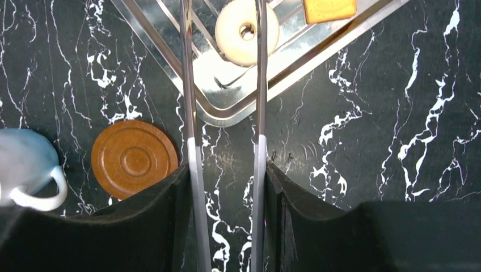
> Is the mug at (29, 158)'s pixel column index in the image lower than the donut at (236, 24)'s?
Yes.
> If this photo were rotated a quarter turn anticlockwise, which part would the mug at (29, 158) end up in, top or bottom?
Bottom.
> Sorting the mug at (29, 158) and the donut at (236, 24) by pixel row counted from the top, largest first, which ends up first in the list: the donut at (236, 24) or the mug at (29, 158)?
The mug.
